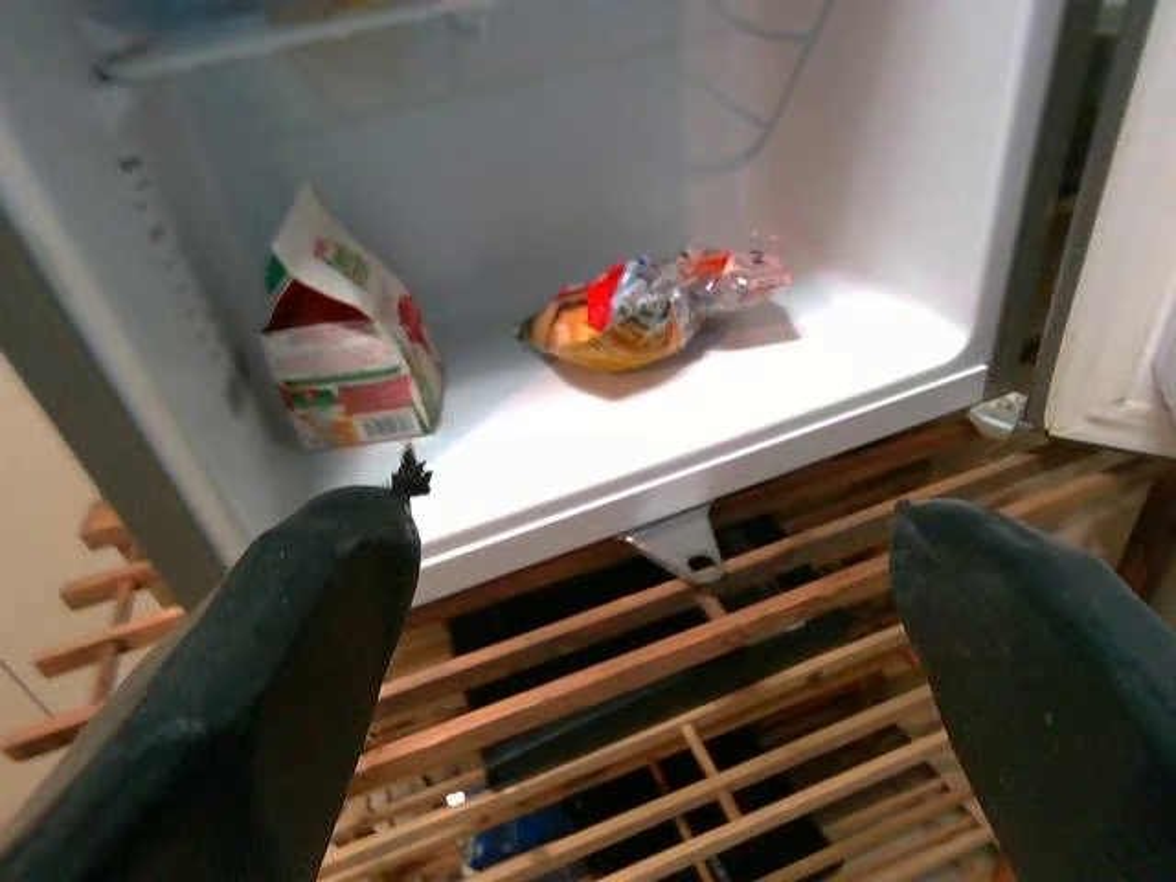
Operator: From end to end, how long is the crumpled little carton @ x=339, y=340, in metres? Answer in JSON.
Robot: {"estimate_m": 0.122}
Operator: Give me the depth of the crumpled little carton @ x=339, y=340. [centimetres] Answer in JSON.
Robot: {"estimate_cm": 34.3}
